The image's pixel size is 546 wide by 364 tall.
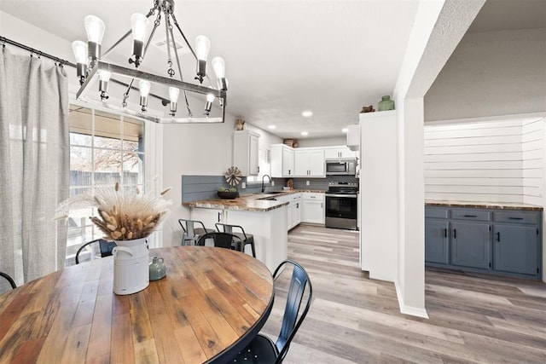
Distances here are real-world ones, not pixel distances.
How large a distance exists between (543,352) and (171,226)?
11.7 feet

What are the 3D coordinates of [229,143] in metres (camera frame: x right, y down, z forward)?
(-0.79, -0.70, 4.20)

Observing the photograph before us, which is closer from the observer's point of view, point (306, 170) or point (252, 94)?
point (252, 94)

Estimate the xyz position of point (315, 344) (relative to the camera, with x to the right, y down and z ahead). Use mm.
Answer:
(319, 1230, 1731)

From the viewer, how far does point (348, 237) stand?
187 inches

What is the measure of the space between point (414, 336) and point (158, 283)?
1950 millimetres

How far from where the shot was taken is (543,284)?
8.63ft

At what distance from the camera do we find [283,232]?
9.83ft

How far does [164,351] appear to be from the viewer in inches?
27.5

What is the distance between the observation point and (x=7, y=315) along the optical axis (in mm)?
870

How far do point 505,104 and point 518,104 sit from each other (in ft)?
0.34

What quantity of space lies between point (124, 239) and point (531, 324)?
3.13 metres

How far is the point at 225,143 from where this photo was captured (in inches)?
161

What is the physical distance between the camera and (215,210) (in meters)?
3.02

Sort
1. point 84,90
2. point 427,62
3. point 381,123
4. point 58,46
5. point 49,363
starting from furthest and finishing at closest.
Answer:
point 381,123
point 58,46
point 427,62
point 84,90
point 49,363

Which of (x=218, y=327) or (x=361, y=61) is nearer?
(x=218, y=327)

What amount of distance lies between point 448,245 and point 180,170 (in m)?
3.73

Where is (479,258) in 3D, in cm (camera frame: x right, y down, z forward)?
(263, 98, 291)

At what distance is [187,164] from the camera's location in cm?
325

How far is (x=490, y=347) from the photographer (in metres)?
1.68

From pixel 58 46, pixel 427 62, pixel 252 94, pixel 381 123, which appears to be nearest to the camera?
pixel 427 62

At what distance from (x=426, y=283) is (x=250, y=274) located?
2.51 metres

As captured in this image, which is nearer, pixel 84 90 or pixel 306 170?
pixel 84 90
